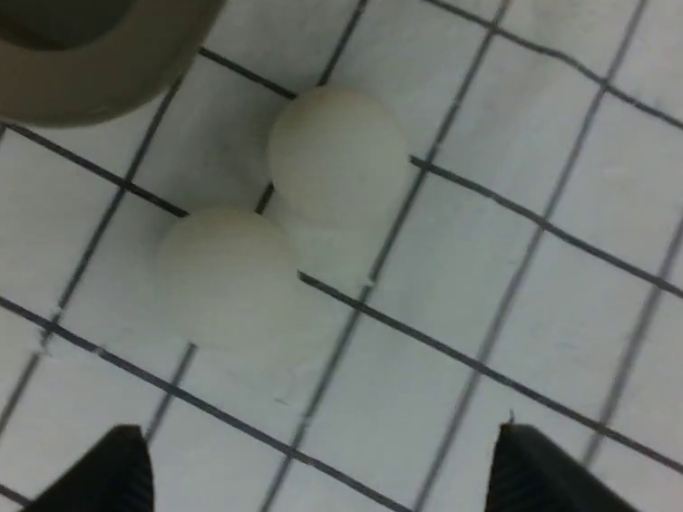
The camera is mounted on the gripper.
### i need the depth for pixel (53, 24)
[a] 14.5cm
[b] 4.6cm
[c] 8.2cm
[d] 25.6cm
[d]

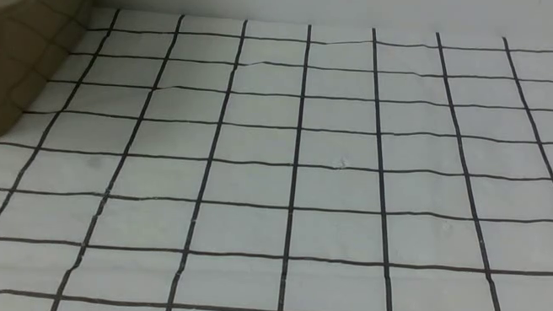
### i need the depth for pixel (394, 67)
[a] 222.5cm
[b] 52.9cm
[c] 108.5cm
[b]

